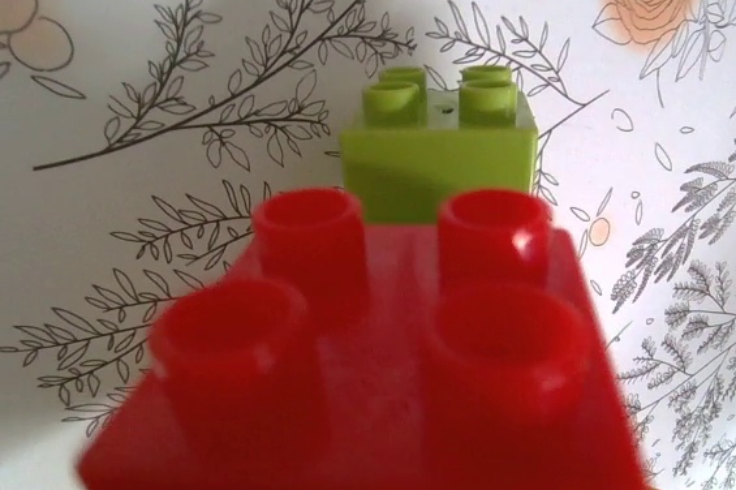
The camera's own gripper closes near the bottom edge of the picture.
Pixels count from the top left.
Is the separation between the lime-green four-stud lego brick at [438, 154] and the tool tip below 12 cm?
Yes.
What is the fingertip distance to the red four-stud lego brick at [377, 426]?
Approximately 2.1 in.
